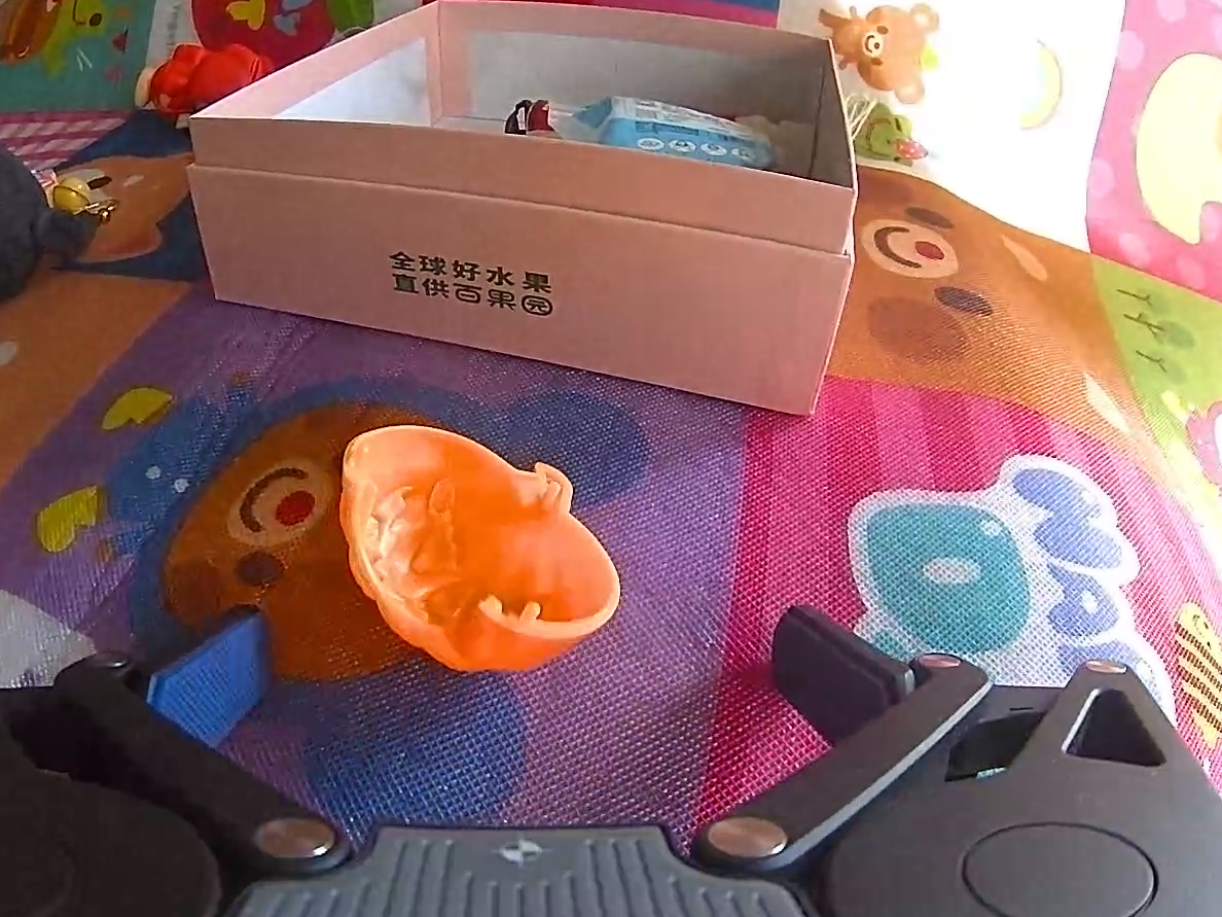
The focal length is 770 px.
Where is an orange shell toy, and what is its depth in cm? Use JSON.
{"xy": [475, 550], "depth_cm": 13.6}
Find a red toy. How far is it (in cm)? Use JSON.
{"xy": [208, 76], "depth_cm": 37.5}
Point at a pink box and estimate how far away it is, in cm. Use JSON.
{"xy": [532, 251], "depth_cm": 20.0}
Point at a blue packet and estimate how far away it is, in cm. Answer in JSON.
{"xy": [676, 133], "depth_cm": 24.6}
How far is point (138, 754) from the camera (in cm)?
6.7
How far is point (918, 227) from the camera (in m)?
0.29
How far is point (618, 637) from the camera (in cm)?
15.6
